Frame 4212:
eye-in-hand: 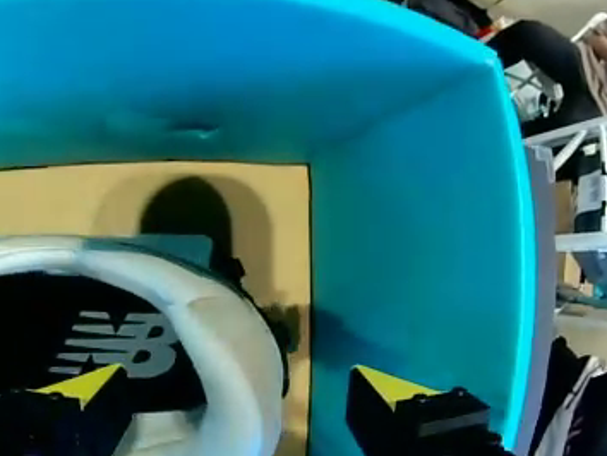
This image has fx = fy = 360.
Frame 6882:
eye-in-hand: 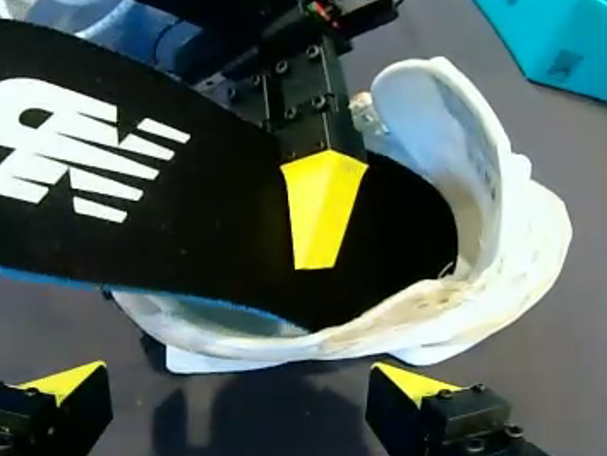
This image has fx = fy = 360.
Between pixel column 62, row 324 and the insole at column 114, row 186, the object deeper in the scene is pixel column 62, row 324.
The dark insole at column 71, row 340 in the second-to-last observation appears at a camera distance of 11.7 centimetres.
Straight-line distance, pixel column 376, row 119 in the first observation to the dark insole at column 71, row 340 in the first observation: 15.1 centimetres.
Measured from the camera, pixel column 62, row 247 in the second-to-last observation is 7.7 centimetres away.
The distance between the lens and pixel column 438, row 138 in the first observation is 11.3 centimetres.
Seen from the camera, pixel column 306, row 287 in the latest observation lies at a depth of 12.0 centimetres.
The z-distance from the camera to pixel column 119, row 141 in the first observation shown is 13.5 centimetres.
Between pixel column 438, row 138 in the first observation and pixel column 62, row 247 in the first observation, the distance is 11.8 centimetres.
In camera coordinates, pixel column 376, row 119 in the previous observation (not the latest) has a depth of 13.7 centimetres.
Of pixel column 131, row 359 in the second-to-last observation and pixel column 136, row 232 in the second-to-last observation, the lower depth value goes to pixel column 131, row 359 in the second-to-last observation.
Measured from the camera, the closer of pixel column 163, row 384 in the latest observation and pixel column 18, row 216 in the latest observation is pixel column 18, row 216 in the latest observation.
